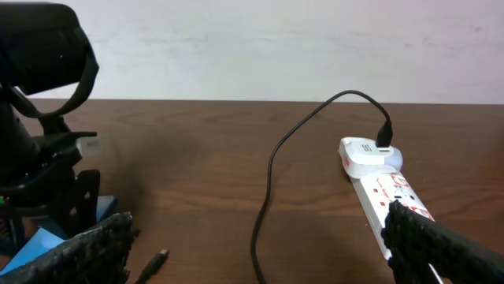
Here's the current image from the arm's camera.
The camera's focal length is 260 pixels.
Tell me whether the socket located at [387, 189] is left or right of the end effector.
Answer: right
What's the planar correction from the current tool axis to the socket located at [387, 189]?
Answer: right 0.160 metres / down 0.105 metres
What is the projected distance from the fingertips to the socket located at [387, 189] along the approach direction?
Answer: approx. 0.177 metres
